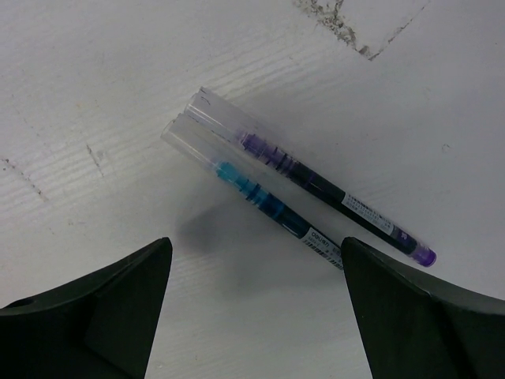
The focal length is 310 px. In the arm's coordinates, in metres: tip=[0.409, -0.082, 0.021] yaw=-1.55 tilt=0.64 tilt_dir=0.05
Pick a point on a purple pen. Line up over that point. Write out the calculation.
Purple pen: pixel (316, 183)
Where the gripper would land: (256, 225)
Gap right in the image ≈ 0.027 m
Gap up in the image ≈ 0.022 m
Image right, in the arm's axes = (cos(yaw), sin(yaw)) = (cos(-1.55), sin(-1.55)) = (0.021, -1.000)
Image up, in the arm's axes = (-sin(yaw), cos(yaw)) = (1.000, 0.021)
Move = gap right · image right + gap up · image up = 0.027 · (0.021, -1.000) + 0.022 · (1.000, 0.021) = (0.023, -0.027) m
Target = tip + move = (0.409, -0.082) + (0.023, -0.027) = (0.432, -0.109) m
Distance to move = √(0.023² + (-0.027)²) = 0.035 m
Already lined up (within 0.02 m)? 0.035 ≥ 0.02, so no
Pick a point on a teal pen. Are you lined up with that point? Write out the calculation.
Teal pen: pixel (264, 204)
Where the gripper would land: (256, 225)
Gap right in the image ≈ 0.003 m
Gap up in the image ≈ 0.012 m
Image right, in the arm's axes = (cos(yaw), sin(yaw)) = (cos(-1.55), sin(-1.55)) = (0.021, -1.000)
Image up, in the arm's axes = (-sin(yaw), cos(yaw)) = (1.000, 0.021)
Move = gap right · image right + gap up · image up = 0.003 · (0.021, -1.000) + 0.012 · (1.000, 0.021) = (0.012, -0.003) m
Target = tip + move = (0.409, -0.082) + (0.012, -0.003) = (0.421, -0.085) m
Distance to move = √(0.012² + (-0.003)²) = 0.012 m
Lined up (within 0.02 m)? 0.012 < 0.02, so yes
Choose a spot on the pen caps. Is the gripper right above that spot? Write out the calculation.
Pen caps: pixel (197, 146)
Where the gripper would land: (256, 225)
Gap right in the image ≈ -0.028 m
Gap up in the image ≈ 0.040 m
Image right, in the arm's axes = (cos(yaw), sin(yaw)) = (cos(-1.55), sin(-1.55)) = (0.021, -1.000)
Image up, in the arm's axes = (-sin(yaw), cos(yaw)) = (1.000, 0.021)
Move = gap right · image right + gap up · image up = -0.028 · (0.021, -1.000) + 0.040 · (1.000, 0.021) = (0.039, 0.029) m
Target = tip + move = (0.409, -0.082) + (0.039, 0.029) = (0.448, -0.053) m
Distance to move = √(0.039² + 0.029²) = 0.049 m
Lined up (within 0.02 m)? 0.049 ≥ 0.02, so no
